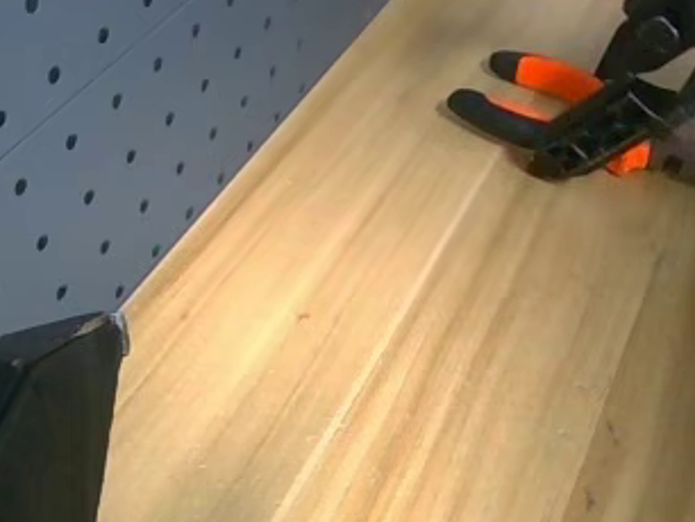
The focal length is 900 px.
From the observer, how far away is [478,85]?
440 millimetres

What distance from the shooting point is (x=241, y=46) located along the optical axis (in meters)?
0.36

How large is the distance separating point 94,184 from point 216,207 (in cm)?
8.3

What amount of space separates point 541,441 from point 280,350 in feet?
0.32

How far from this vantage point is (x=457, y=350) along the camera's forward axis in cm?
33.1

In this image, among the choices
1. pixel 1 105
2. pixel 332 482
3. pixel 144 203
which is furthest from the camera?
pixel 144 203

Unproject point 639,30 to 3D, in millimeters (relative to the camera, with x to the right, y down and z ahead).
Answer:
(112, -89, 343)

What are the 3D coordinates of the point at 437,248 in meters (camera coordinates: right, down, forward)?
(0.036, -0.005, 0.367)

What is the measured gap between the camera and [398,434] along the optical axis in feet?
1.01

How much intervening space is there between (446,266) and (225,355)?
95 mm

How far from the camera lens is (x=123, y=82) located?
11.90 inches

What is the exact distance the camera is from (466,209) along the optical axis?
0.38m

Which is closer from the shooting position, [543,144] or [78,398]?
[78,398]

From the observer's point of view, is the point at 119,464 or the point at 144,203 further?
the point at 144,203

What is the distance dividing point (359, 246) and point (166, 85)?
100 millimetres

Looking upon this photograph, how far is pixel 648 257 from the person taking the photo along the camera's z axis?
1.188 ft

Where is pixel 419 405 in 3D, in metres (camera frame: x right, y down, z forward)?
(0.025, 0.051, 0.315)

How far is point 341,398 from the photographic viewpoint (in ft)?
1.04

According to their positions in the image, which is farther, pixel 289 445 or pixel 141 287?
pixel 141 287

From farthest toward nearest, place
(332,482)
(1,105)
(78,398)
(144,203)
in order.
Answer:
(144,203) → (332,482) → (1,105) → (78,398)

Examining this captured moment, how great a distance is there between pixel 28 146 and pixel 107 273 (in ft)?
0.23

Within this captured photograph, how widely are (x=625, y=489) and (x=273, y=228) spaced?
171 mm

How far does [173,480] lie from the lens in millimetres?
295
